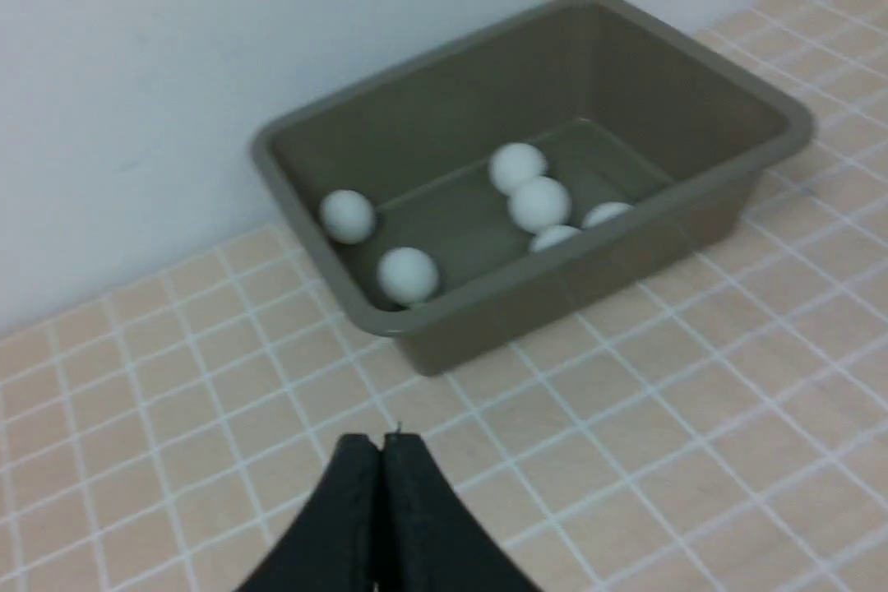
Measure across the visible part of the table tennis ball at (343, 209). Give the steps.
Real size ≈ 4.1 cm
Edges: (334, 192), (362, 240)
Size in pixels = √((362 − 334)² + (240 − 192)²) = 56 px
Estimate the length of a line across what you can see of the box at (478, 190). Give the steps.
Real size ≈ 29.7 cm
Edges: (315, 265), (743, 70)
Size in pixels = √((743 − 315)² + (265 − 70)²) = 470 px
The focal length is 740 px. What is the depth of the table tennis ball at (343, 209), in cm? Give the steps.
Distance from the camera = focal length × real size ÷ size in pixels = 740 × 4.1 ÷ 56 = 54.2 cm
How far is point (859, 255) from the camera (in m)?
0.470
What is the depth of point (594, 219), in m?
0.484
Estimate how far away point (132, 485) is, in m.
0.459
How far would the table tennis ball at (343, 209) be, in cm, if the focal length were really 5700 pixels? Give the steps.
Distance from the camera = focal length × real size ÷ size in pixels = 5700 × 4.1 ÷ 56 = 417.3 cm
